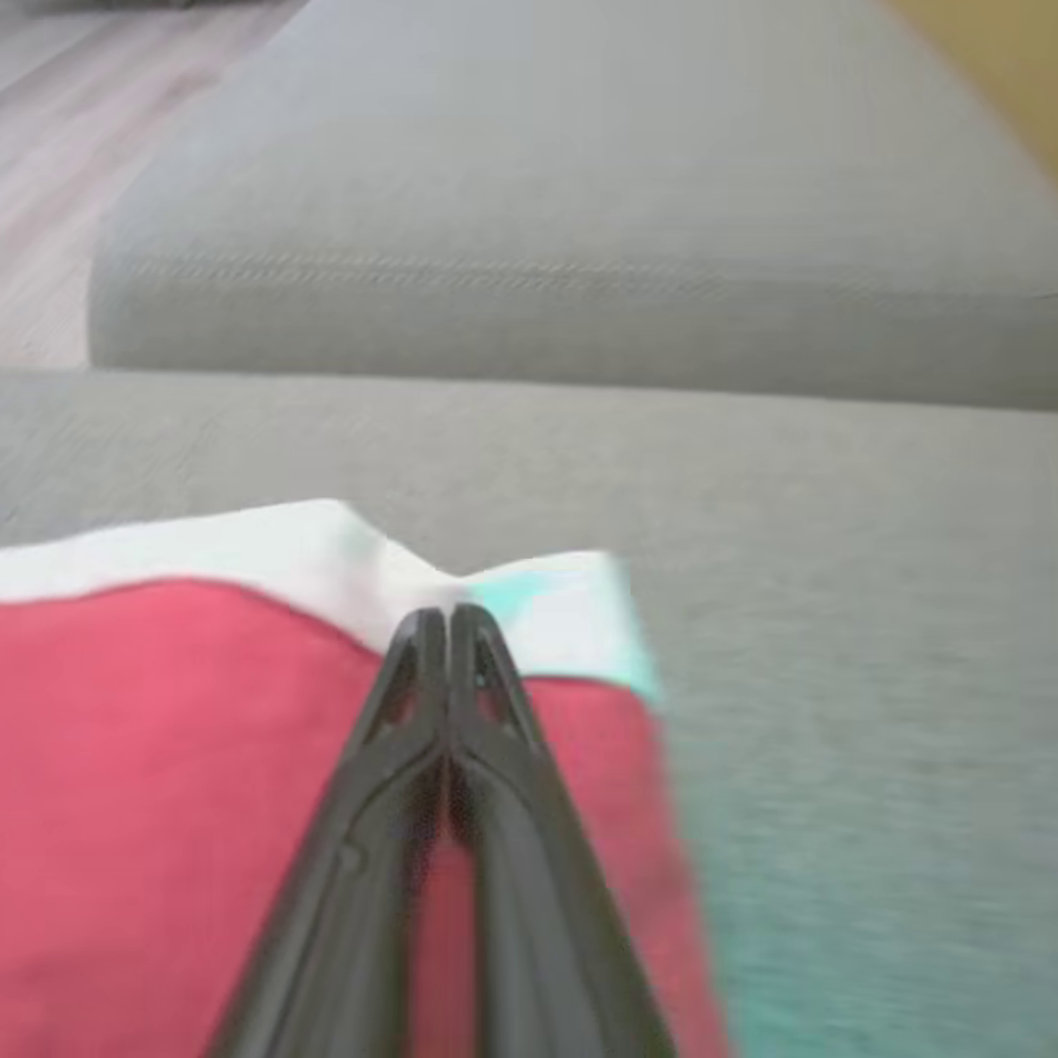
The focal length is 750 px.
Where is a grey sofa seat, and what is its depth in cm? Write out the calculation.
Location: (588, 172)
Opposite edges: (168, 150), (1055, 191)
Apparent size = √((1055 − 168)² + (191 − 150)²) = 888 px
Real size ≈ 48.9 cm
Depth = focal length × real size / apparent size = 750 × 48.9 / 888 = 41.3 cm
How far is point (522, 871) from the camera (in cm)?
6.4
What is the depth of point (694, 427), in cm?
22.2
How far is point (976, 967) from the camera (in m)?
0.114
